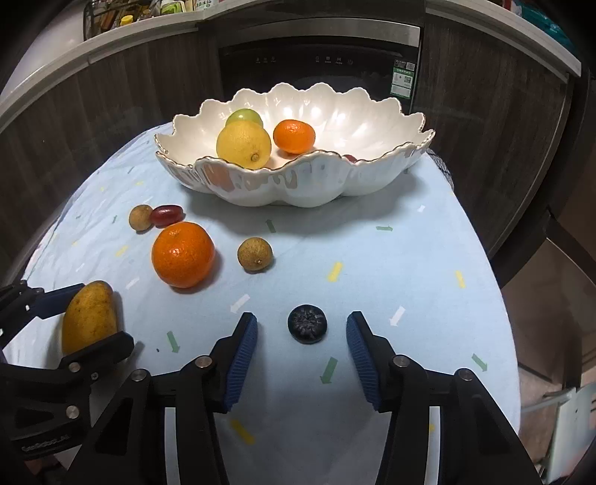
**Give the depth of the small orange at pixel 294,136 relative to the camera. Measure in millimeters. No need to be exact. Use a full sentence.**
Measured from the camera, the small orange at pixel 294,136 is 215 mm away.

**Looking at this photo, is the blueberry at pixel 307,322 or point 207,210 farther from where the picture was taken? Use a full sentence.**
Of the blueberry at pixel 307,322 and point 207,210, the more distant from the viewpoint is point 207,210.

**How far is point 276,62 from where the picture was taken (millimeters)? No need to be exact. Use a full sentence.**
Point 276,62 lies at roughly 436 mm from the camera.

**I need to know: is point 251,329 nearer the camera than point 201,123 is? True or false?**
true

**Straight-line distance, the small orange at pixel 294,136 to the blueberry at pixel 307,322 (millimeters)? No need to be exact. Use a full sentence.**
As the crow flies, the small orange at pixel 294,136 to the blueberry at pixel 307,322 is 187 mm.

